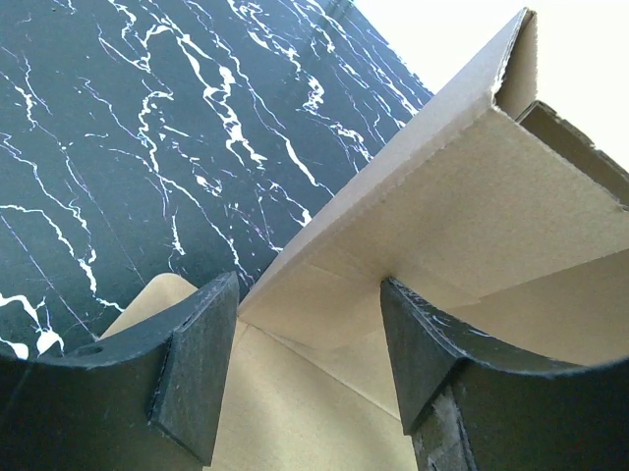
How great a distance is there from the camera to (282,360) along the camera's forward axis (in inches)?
8.56

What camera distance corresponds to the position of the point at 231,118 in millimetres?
308

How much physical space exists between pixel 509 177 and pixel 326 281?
3.38 inches

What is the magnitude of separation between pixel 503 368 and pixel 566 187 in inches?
2.25

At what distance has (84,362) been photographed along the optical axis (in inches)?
2.52

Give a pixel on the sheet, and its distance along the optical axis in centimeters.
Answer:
(295, 412), 20.5 centimeters

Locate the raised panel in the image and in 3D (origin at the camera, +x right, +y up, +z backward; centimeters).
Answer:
(461, 197), at (4.1, 1.2, -10.8)

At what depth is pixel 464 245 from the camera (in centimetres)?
12.3

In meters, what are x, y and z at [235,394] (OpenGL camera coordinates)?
(-0.041, -0.080, -0.194)

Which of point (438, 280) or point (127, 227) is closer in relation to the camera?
point (438, 280)

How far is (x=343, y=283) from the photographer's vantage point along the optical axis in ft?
0.53

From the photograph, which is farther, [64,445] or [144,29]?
[144,29]

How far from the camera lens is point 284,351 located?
22.1 centimetres

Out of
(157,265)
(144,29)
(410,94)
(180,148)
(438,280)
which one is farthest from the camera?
(410,94)

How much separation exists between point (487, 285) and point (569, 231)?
3.6 centimetres

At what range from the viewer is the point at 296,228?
28.0cm

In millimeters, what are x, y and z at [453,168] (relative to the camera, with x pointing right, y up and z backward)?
(36, 19, -101)

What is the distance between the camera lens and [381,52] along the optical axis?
1.832 ft

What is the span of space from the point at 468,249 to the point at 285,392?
134 millimetres
